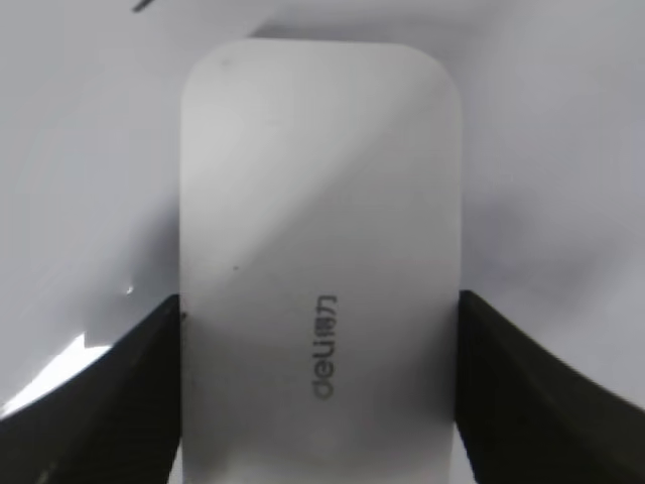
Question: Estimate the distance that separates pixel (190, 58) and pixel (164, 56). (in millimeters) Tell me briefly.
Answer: The estimated distance from pixel (164, 56) to pixel (190, 58) is 7 millimeters.

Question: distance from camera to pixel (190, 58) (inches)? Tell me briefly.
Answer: Seen from the camera, pixel (190, 58) lies at a depth of 5.4 inches.

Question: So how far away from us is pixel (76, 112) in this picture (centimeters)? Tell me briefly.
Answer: In camera coordinates, pixel (76, 112) has a depth of 13.6 centimeters.

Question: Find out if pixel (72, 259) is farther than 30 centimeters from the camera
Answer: no

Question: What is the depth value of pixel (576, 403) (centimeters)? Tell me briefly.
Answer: Pixel (576, 403) appears at a camera distance of 7.4 centimeters.

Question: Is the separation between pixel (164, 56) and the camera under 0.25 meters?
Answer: yes

